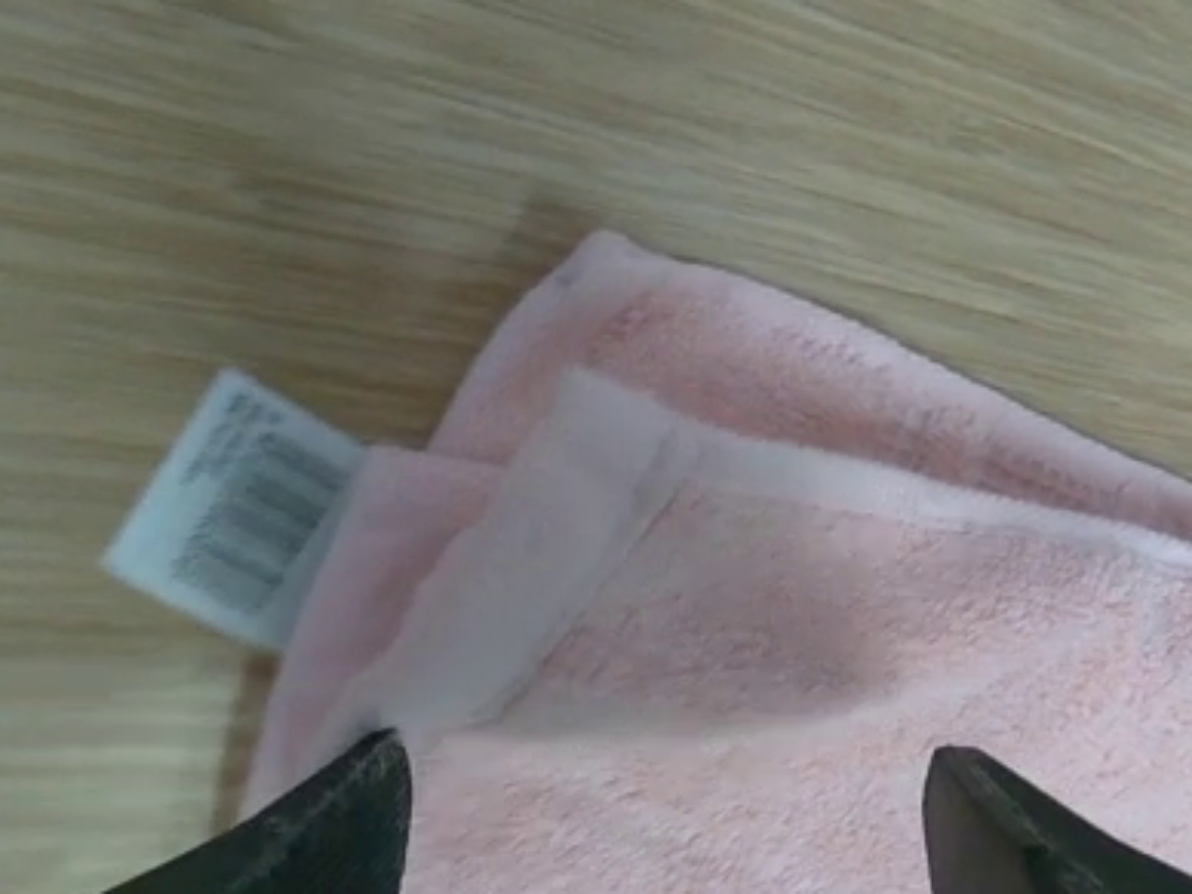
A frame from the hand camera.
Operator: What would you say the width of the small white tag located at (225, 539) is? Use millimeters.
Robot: 22 mm
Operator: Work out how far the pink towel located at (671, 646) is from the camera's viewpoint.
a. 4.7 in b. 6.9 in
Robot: b
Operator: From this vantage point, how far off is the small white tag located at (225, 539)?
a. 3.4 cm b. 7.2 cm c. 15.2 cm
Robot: c
